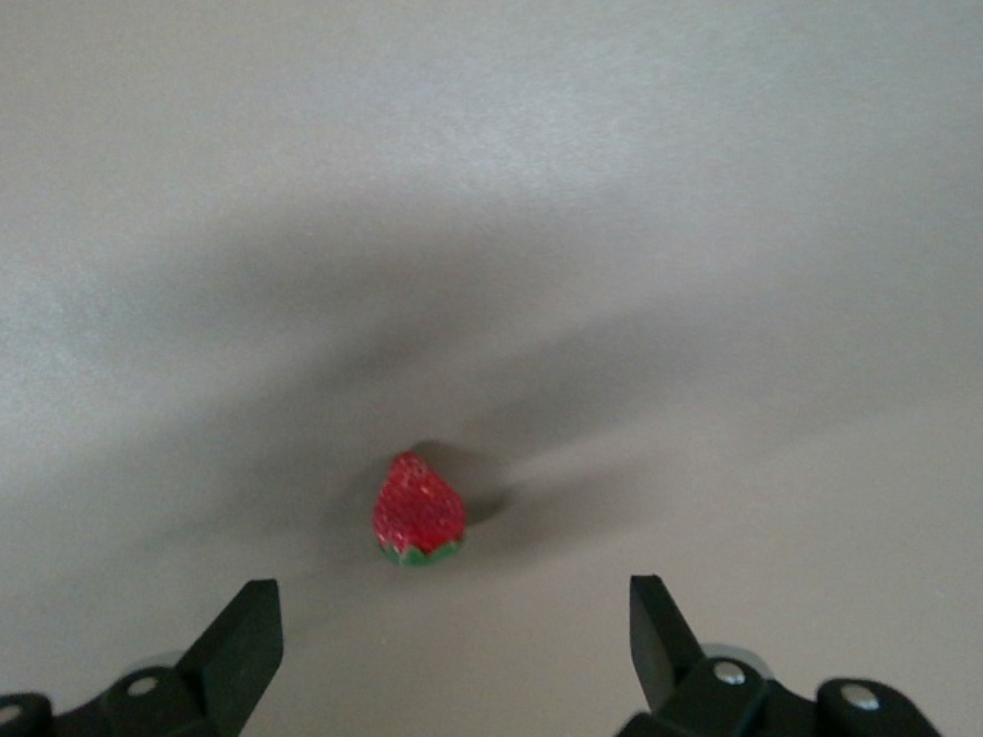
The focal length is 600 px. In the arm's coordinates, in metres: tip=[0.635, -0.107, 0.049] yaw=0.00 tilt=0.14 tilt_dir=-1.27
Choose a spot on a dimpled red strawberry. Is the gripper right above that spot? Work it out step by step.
Dimpled red strawberry: pixel (418, 521)
Spot straight below the gripper: (457, 524)
Gap right in the image: about -0.013 m
Gap up in the image: about 0.003 m
Image right, in the arm's axes = (cos(yaw), sin(yaw)) = (cos(0.00), sin(0.00)) = (1.000, 0.000)
Image up, in the arm's axes = (-sin(yaw), cos(yaw)) = (0.000, 1.000)
Move = gap right * image right + gap up * image up = -0.013 * (1.000, 0.000) + 0.003 * (0.000, 1.000) = (-0.013, 0.003) m
Target = tip + move = (0.635, -0.107) + (-0.013, 0.003) = (0.622, -0.104) m
Distance to move = sqrt((-0.013)^2 + 0.003^2) = 0.013 m
Lined up (within 0.02 m)? 0.013 < 0.02, so yes
